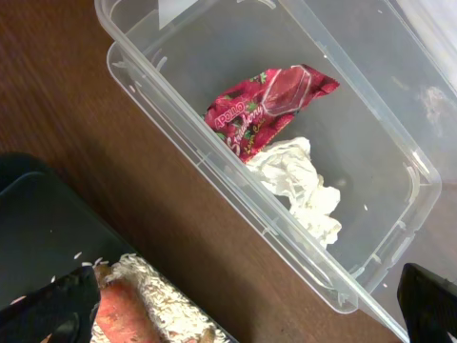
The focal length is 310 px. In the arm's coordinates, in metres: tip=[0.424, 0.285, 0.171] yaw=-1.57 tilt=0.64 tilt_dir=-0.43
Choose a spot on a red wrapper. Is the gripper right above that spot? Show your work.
Red wrapper: at (265, 105)
Spot straight below the gripper: (188, 234)
Error right in the picture ≈ 0.063 m
Error up in the picture ≈ 0.115 m
Picture right, in the arm's axes = (cos(yaw), sin(yaw)) = (cos(-1.57), sin(-1.57)) = (0.001, -1.000)
Picture up, in the arm's axes = (-sin(yaw), cos(yaw)) = (1.000, 0.001)
Move = error right · picture right + error up · picture up = 0.063 · (0.001, -1.000) + 0.115 · (1.000, 0.001) = (0.115, -0.063) m
Goal = tip + move = (0.424, 0.285) + (0.115, -0.063) = (0.539, 0.222) m
Distance to move = √(0.115² + (-0.063)²) = 0.131 m
Lined up (within 0.02 m)? 0.131 ≥ 0.02, so no
